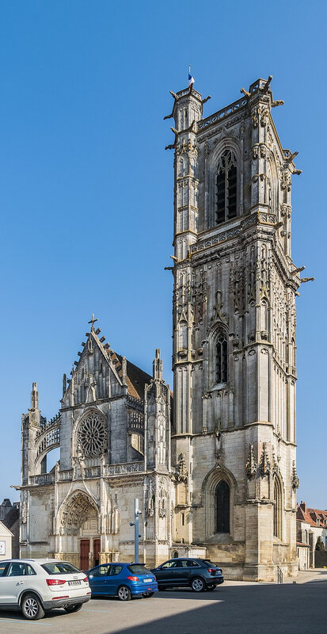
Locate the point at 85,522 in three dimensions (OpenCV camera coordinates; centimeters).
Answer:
(-447, 1184, 3962)

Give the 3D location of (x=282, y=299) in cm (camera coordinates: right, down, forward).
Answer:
(740, -111, 4288)

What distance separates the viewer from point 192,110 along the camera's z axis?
4672 cm

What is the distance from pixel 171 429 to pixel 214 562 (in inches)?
318

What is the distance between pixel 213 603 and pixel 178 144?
3283 cm

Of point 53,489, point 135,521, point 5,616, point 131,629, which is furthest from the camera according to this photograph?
point 53,489

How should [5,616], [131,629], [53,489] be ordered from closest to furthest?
[131,629] < [5,616] < [53,489]

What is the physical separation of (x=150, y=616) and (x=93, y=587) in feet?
18.1

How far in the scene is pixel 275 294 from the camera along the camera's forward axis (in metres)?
40.7

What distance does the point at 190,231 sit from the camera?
43469 millimetres

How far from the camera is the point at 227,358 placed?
129 feet

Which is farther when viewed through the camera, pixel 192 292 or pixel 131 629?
pixel 192 292

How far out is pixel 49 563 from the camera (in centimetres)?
1698

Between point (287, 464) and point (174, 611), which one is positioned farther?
point (287, 464)

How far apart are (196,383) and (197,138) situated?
16917mm

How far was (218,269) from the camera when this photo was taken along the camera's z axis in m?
41.1

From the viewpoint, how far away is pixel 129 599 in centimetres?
2070

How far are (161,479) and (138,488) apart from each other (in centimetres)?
136

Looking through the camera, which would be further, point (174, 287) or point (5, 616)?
point (174, 287)

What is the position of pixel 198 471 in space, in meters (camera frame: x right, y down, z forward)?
(1.94, 8.63, 38.34)

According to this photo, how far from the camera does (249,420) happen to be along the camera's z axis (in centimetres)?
3647

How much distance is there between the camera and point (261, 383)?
120ft

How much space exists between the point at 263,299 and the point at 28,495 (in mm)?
18515
